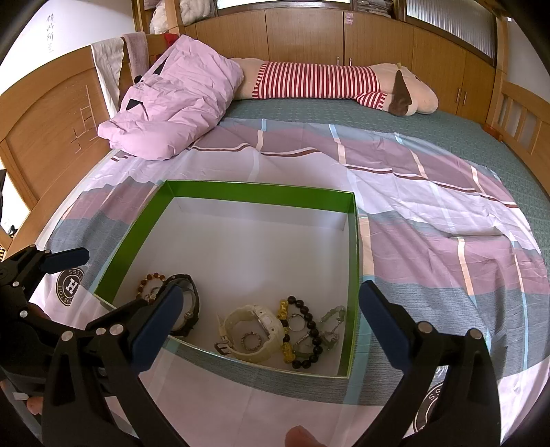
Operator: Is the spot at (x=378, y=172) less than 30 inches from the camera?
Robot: yes
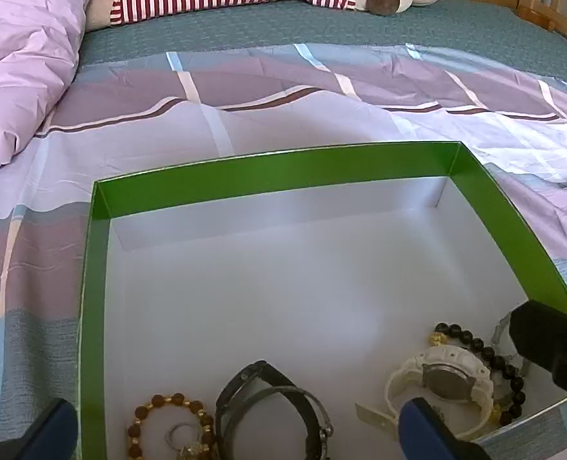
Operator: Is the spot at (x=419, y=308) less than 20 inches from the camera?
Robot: yes
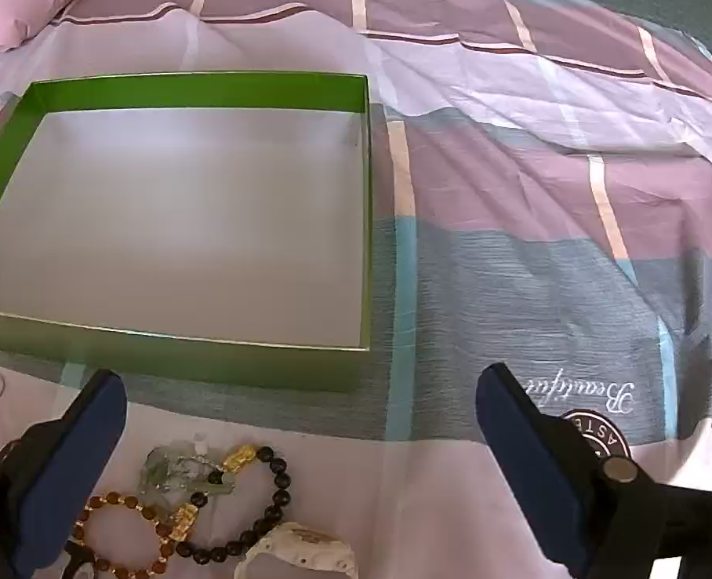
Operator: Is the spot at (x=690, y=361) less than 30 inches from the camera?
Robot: yes
